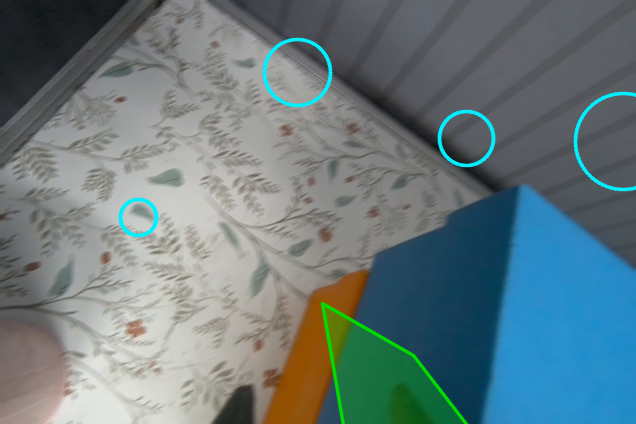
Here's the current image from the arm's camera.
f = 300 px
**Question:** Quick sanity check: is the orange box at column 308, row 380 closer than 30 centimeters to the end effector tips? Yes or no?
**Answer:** Yes.

